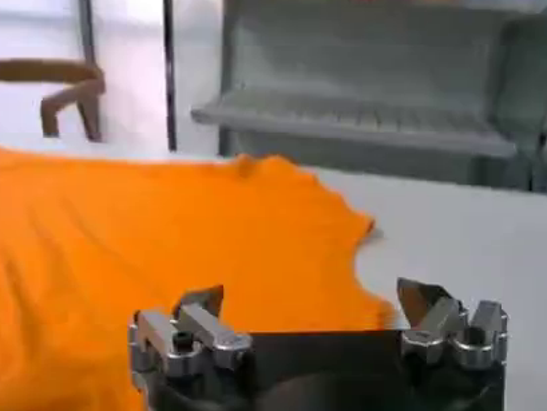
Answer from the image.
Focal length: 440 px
distance from camera to the point at (183, 263):
42 centimeters.
d(the point at (471, 71), the point at (403, 123)):
37 centimeters.
farther of the point at (75, 173) and the point at (228, 145):
The point at (228, 145).
measured depth of the point at (471, 71):
140 centimeters.
